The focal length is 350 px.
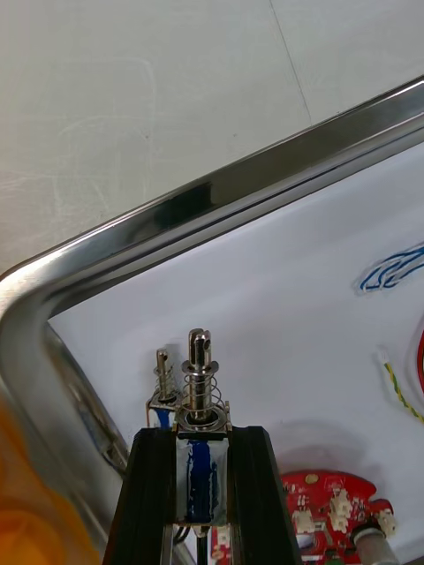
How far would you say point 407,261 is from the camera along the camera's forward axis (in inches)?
6.21

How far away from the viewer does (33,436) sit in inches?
5.28

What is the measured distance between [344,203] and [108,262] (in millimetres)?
103

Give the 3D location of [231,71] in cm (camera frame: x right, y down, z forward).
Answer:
(1.2, -8.3, 14.1)

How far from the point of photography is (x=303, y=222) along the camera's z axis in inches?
5.99

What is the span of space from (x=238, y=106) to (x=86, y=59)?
0.210ft

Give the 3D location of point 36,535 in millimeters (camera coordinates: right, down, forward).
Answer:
(-84, 132, 174)

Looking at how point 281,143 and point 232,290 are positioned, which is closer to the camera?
point 281,143

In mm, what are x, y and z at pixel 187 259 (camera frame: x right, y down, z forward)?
(-7, -7, 152)

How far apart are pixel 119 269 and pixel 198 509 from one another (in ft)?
0.304

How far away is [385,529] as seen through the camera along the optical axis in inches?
6.69

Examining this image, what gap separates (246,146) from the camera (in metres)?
0.147

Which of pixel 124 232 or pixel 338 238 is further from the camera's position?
pixel 338 238

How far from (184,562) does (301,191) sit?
7.80 inches

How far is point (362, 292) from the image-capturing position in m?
0.159

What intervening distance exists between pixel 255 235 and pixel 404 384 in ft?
0.347

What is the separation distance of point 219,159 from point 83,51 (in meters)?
0.069

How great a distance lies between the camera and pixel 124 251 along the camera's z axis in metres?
0.122

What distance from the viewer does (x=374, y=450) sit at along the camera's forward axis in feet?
0.576

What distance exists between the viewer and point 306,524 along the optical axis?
0.534 ft
